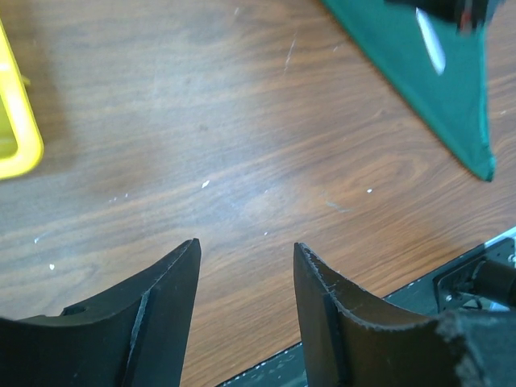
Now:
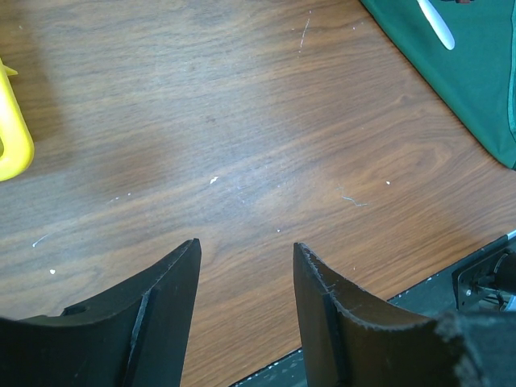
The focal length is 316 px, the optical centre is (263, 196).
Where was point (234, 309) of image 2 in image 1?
[223, 308]
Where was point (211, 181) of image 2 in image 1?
[203, 185]
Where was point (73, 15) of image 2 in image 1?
[82, 33]
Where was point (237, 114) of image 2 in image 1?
[228, 124]
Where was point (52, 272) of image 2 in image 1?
[52, 267]
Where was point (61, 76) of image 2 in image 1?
[68, 87]
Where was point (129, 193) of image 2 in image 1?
[126, 195]
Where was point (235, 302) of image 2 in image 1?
[224, 302]
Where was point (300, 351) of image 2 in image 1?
[286, 351]
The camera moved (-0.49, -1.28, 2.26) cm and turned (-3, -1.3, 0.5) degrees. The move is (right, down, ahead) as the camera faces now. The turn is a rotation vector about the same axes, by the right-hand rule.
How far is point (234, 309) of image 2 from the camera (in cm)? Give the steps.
Same point in image 1: (223, 308)
Lens distortion: small
Without the rotation = (223, 308) rotated by (3, 1.3, -0.5) degrees = (232, 290)
Disparity in y = 290 - 309 = -19 px
Pixels from centre = 290 - 196 = 94 px
Depth = (focal length * move down - pixels from centre * move ahead) / disparity = (316 * (-1.28) - 94 * 2.26) / (-19) = (-404.48 - 212.44) / (-19) = -616.92 / (-19) = 32.5 cm
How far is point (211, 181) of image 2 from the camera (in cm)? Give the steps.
Same point in image 1: (203, 185)
Lens distortion: small
Without the rotation = (203, 185) rotated by (3, 1.3, -0.5) degrees = (210, 169)
Disparity in y = 169 - 181 = -12 px
Pixels from centre = 169 - 196 = -27 px
Depth = (focal length * move down - pixels from centre * move ahead) / disparity = (316 * (-1.28) - (-27) * 2.26) / (-12) = (-404.48 - (-61.02)) / (-12) = -343.46 / (-12) = 28.6 cm
